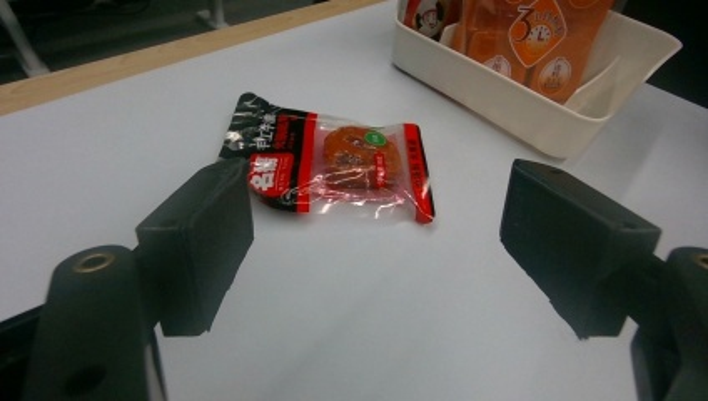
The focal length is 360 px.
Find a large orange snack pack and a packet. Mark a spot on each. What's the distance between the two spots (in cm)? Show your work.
Large orange snack pack: at (526, 37), depth ≈ 33.3 cm
Packet: at (331, 162), depth ≈ 26.3 cm
Difference across the image ≈ 21.5 cm
Depth difference = 33.3 - 26.3 = 7.0 cm
Straight-line distance = √(difference across the image² + depth difference²) = √(21.5² + 7.0²) = 22.6 cm
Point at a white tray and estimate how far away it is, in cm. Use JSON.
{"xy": [556, 127], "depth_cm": 30.5}
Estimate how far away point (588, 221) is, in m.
0.08
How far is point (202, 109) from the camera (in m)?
0.31
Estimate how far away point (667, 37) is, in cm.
32.9
